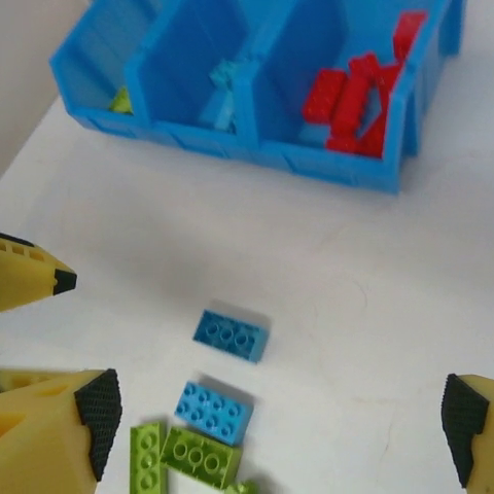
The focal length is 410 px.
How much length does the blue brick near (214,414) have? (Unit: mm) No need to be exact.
65mm
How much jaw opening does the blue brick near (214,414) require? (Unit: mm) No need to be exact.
33mm
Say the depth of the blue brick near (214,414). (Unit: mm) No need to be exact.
347mm
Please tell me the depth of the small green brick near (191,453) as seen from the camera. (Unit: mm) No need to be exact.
338mm
